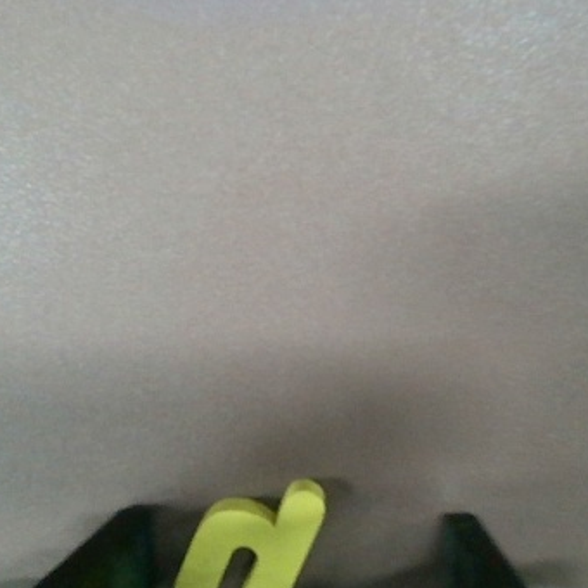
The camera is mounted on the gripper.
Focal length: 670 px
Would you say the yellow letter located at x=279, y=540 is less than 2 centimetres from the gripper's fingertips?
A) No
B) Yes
A

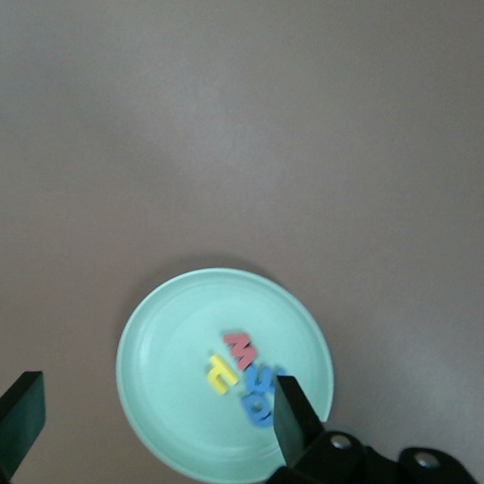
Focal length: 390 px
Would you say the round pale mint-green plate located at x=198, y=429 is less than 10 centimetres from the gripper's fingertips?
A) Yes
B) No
B

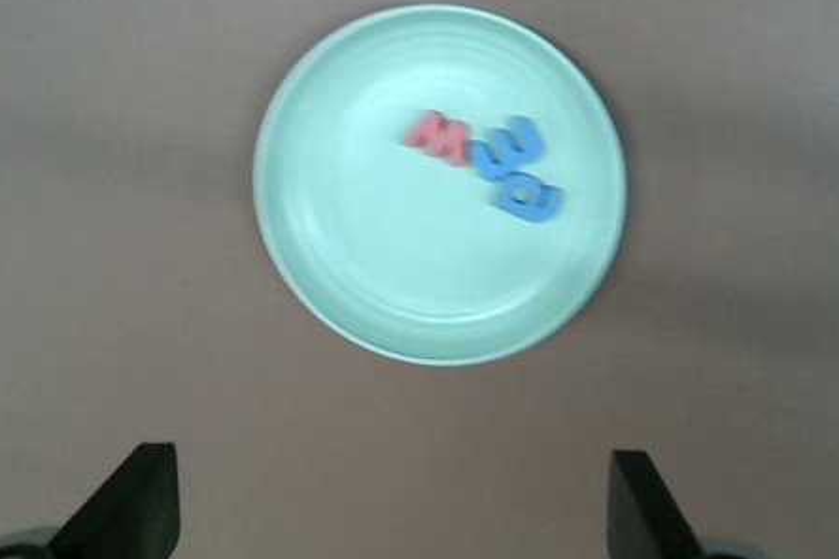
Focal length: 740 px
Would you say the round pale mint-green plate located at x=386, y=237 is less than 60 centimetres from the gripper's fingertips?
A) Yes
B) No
A

